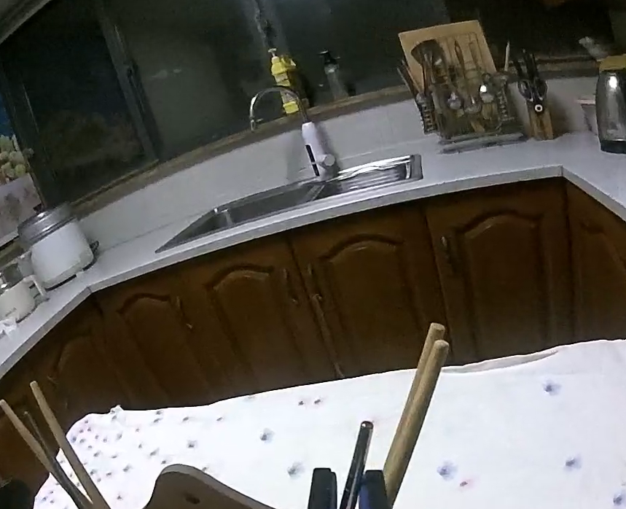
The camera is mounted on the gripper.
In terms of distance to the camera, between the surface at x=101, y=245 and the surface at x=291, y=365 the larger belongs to the surface at x=101, y=245.
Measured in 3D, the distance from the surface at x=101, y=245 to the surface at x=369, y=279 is 136 centimeters.
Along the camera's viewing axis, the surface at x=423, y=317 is 118 centimeters out.
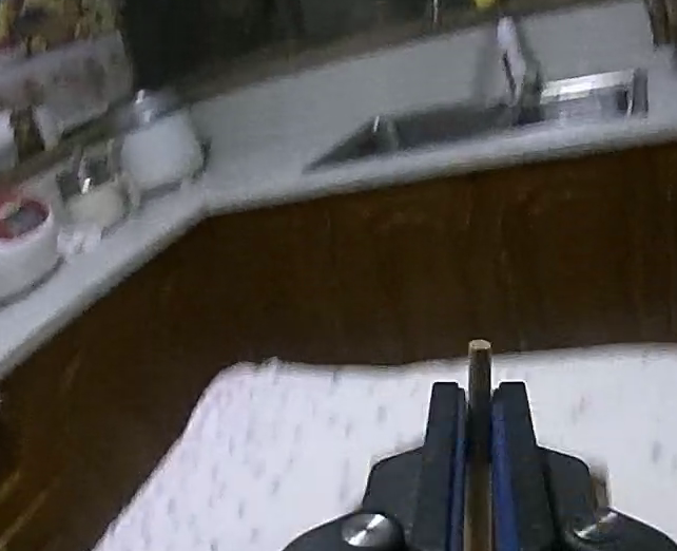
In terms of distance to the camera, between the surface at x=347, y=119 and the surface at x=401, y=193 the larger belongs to the surface at x=347, y=119.
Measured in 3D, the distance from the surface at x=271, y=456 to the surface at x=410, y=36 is 143 centimeters.
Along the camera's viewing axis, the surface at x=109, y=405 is 131 centimeters out.
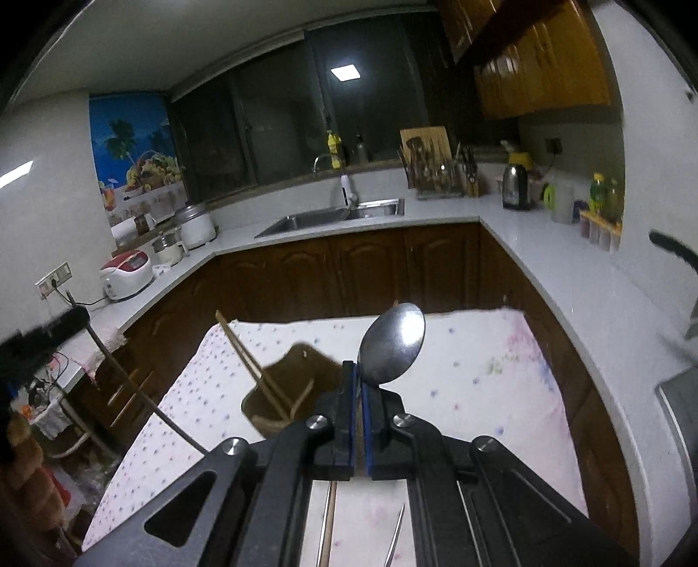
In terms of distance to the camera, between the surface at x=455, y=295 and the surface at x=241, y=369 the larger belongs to the surface at x=455, y=295.
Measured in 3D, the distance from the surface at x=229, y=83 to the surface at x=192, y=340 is 194 centimeters.
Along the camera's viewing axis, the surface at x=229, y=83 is 144 centimeters out.
